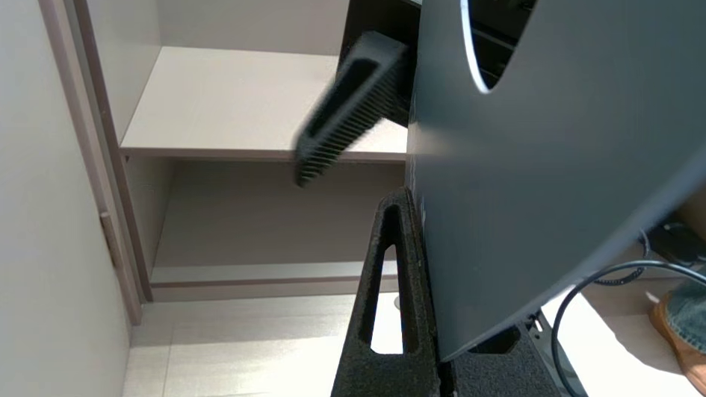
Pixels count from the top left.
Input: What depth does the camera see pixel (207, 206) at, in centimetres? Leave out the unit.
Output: 135.8
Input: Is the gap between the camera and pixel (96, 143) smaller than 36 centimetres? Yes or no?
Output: No
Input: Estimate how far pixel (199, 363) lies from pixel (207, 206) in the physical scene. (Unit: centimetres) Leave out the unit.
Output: 46.7
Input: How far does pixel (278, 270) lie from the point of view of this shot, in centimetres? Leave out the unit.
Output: 124.0
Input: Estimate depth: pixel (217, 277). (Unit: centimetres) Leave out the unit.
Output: 116.8
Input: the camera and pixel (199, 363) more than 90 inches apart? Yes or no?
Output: No
